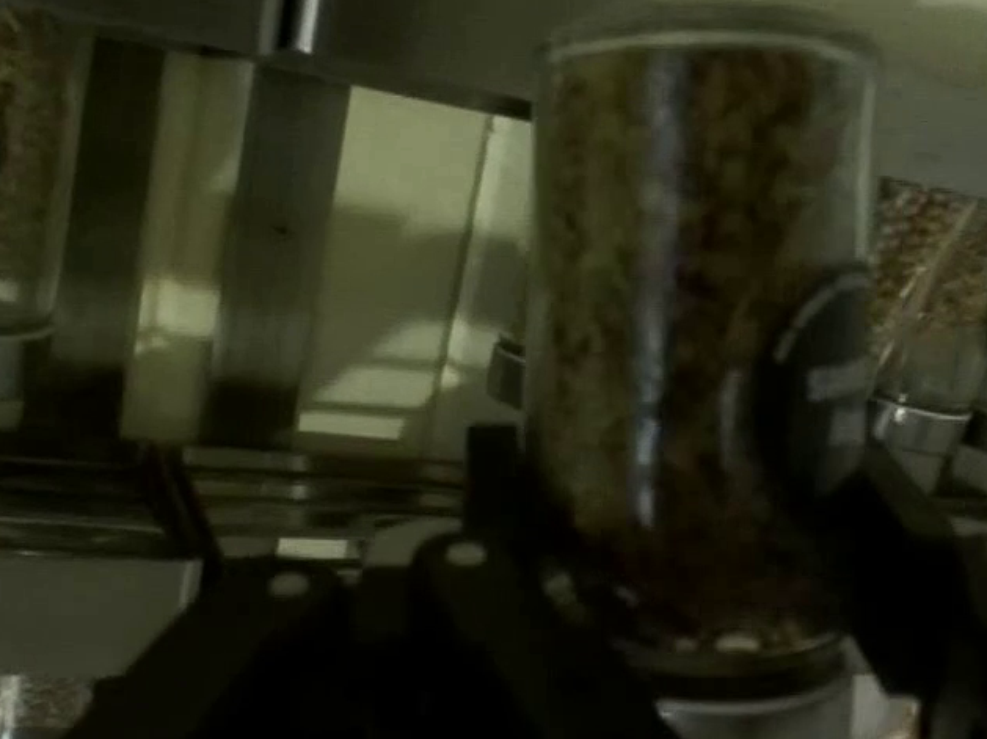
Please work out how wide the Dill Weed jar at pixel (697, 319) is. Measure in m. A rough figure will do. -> 0.04 m
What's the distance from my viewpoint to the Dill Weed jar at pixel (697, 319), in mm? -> 137 mm
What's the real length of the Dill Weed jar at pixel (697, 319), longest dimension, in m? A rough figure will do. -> 0.08 m
